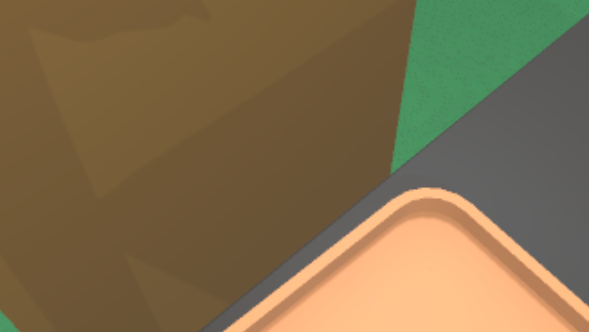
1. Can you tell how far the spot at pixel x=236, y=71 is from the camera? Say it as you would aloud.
Thirty-seven inches
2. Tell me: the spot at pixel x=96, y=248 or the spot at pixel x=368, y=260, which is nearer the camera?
The spot at pixel x=368, y=260
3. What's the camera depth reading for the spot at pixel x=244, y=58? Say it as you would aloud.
Thirty-six inches
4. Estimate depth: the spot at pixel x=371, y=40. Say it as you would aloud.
Forty-four inches
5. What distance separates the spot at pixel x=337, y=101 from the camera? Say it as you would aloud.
Forty-six inches
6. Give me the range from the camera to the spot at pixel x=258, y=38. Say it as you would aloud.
Thirty-six inches
